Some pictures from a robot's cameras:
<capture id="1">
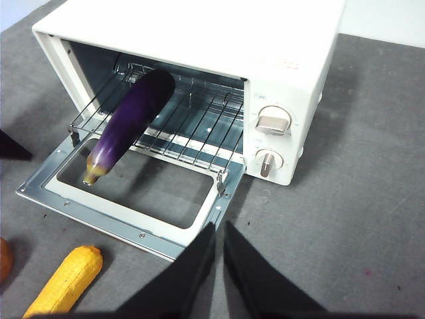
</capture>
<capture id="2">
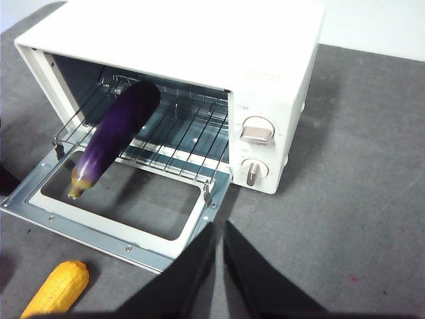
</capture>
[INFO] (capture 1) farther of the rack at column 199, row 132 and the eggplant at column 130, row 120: rack
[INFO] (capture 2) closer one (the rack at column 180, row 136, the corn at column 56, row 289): corn
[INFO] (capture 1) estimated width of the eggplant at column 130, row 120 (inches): 2
